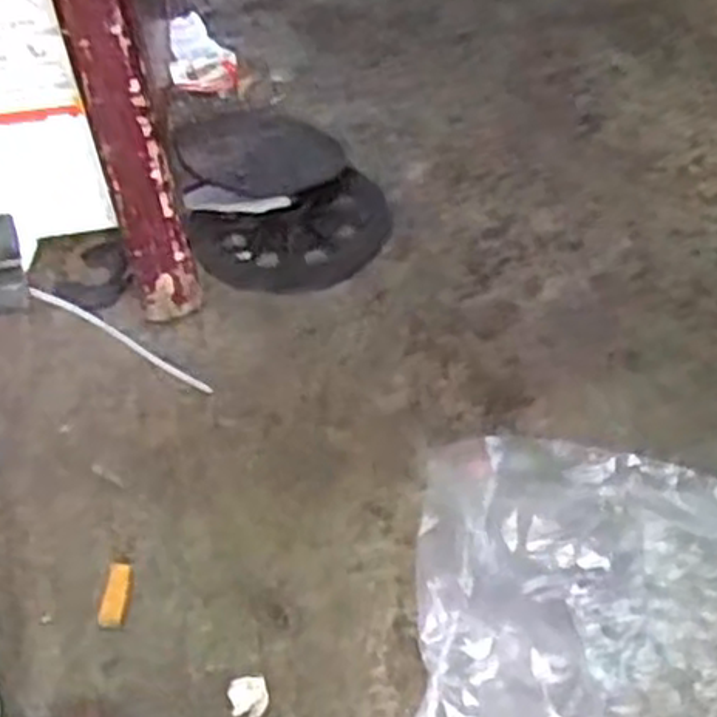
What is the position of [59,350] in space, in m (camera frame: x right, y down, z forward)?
(-0.165, -0.005, 0.586)

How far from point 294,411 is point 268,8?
385 mm

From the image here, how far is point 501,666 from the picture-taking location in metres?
0.442

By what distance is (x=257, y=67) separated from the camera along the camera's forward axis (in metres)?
0.741

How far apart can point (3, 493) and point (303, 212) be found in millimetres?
232

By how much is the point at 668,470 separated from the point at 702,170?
269 millimetres

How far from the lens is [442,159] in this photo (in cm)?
68.5

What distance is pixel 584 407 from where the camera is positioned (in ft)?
1.808

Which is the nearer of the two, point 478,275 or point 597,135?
point 478,275

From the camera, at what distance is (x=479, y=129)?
70.9cm

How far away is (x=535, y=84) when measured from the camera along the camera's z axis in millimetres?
741

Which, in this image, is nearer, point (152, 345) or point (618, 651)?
point (618, 651)

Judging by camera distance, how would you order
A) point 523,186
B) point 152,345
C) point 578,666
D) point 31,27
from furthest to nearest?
point 523,186 → point 152,345 → point 31,27 → point 578,666

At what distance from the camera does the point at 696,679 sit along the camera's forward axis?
44.1 centimetres

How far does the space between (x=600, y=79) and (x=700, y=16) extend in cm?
10.6

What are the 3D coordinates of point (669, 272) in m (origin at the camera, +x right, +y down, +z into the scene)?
(0.176, -0.049, 0.605)

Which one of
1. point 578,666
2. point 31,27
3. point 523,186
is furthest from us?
point 523,186

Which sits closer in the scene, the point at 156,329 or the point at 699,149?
the point at 156,329

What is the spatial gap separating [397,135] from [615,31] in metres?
0.195

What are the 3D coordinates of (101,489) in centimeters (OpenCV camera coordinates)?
(-12.7, 6.4, 52.7)

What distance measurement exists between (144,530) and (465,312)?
8.39 inches

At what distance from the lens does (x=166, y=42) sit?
0.775 m

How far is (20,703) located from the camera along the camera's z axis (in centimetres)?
45.7
